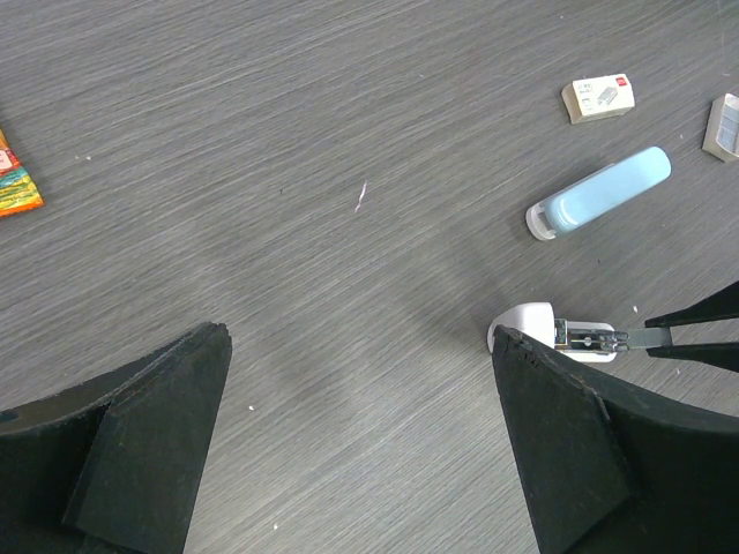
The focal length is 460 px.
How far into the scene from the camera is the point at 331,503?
0.28 meters

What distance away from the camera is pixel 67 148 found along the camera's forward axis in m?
0.28

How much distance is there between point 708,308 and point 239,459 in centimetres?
28.9

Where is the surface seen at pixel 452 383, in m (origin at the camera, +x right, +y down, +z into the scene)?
(0.057, 0.073, 0.316)

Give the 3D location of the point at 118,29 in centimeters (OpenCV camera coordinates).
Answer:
(-16.8, -16.6, 29.8)

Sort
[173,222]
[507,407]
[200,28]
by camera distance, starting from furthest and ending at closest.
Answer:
[200,28]
[173,222]
[507,407]

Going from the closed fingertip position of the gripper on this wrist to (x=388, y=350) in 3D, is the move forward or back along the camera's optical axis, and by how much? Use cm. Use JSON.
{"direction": "forward", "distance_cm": 15.9}

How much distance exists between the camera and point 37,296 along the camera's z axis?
26.2 centimetres

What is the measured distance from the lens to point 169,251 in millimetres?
284

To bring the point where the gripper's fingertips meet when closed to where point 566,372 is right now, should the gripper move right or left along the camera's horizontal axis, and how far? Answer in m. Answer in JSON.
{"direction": "right", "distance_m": 0.047}

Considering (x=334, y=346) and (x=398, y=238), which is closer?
(x=334, y=346)

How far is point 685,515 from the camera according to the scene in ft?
0.21

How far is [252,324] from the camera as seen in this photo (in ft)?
0.95

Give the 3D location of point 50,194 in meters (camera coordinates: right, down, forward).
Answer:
(-0.194, -0.052, 0.272)

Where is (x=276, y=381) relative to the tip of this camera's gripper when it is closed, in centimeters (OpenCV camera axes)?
(-5.6, 4.6, 13.8)

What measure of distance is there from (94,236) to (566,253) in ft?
1.09

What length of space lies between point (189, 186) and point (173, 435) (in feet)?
0.73

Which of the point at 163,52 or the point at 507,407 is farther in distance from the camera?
the point at 163,52

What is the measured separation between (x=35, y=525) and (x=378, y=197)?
0.28m

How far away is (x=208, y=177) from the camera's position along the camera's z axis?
29.7 cm

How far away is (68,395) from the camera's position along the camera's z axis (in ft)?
0.28

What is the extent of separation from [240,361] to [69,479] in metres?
0.22

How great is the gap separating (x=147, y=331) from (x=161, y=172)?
0.10m

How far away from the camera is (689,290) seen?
0.38 m

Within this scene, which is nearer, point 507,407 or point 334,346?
point 507,407

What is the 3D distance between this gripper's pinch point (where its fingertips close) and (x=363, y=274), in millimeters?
165

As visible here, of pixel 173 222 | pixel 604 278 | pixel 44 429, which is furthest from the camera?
pixel 604 278
